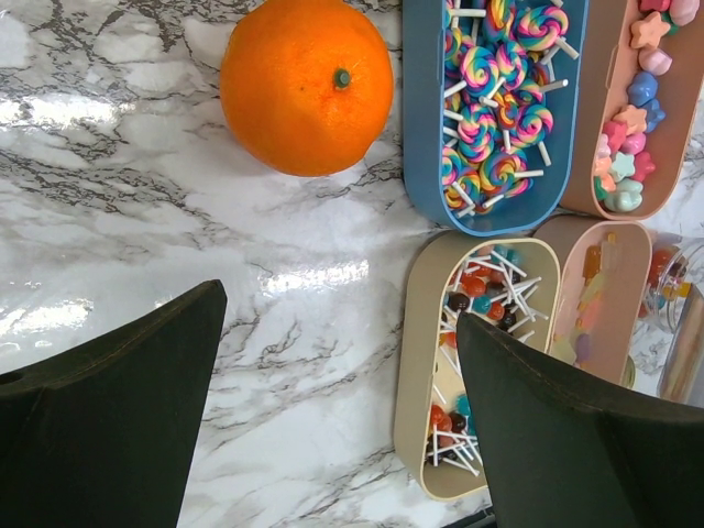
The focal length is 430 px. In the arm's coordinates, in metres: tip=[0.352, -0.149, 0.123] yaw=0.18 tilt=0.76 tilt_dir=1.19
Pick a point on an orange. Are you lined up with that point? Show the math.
Orange: pixel (306, 77)
Spot straight below the gripper: (257, 261)
Error right in the picture ≈ 0.004 m
Error up in the picture ≈ 0.086 m
Picture right, in the arm's axes = (cos(yaw), sin(yaw)) = (cos(0.18), sin(0.18)) = (0.984, 0.179)
Picture up, in the arm's axes = (-sin(yaw), cos(yaw)) = (-0.179, 0.984)
Move = error right × picture right + error up × picture up = 0.004 × (0.984, 0.179) + 0.086 × (-0.179, 0.984) = (-0.011, 0.085) m
Target = tip + move = (0.352, -0.149) + (-0.011, 0.085) = (0.341, -0.064) m
Distance to move = √((-0.011)² + 0.085²) = 0.086 m
Lined up (within 0.02 m)? 0.086 ≥ 0.02, so no
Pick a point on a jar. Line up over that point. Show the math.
Jar: pixel (675, 272)
Spot straight below the gripper: (257, 261)
Error right in the picture ≈ 0.337 m
Error up in the picture ≈ -0.036 m
Picture right, in the arm's axes = (cos(yaw), sin(yaw)) = (cos(0.18), sin(0.18)) = (0.984, 0.179)
Picture up, in the arm's axes = (-sin(yaw), cos(yaw)) = (-0.179, 0.984)
Move = error right × picture right + error up × picture up = 0.337 × (0.984, 0.179) + (-0.036) × (-0.179, 0.984) = (0.338, 0.025) m
Target = tip + move = (0.352, -0.149) + (0.338, 0.025) = (0.690, -0.124) m
Distance to move = √(0.338² + 0.025²) = 0.339 m
Lined up already (within 0.02 m)? 0.339 ≥ 0.02, so no
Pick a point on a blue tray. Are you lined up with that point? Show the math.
Blue tray: pixel (519, 213)
Spot straight below the gripper: (257, 261)
Error right in the picture ≈ 0.164 m
Error up in the picture ≈ 0.021 m
Picture right, in the arm's axes = (cos(yaw), sin(yaw)) = (cos(0.18), sin(0.18)) = (0.984, 0.179)
Picture up, in the arm's axes = (-sin(yaw), cos(yaw)) = (-0.179, 0.984)
Move = error right × picture right + error up × picture up = 0.164 × (0.984, 0.179) + 0.021 × (-0.179, 0.984) = (0.158, 0.050) m
Target = tip + move = (0.352, -0.149) + (0.158, 0.050) = (0.510, -0.099) m
Distance to move = √(0.158² + 0.050²) = 0.166 m
Lined up (within 0.02 m)? 0.166 ≥ 0.02, so no
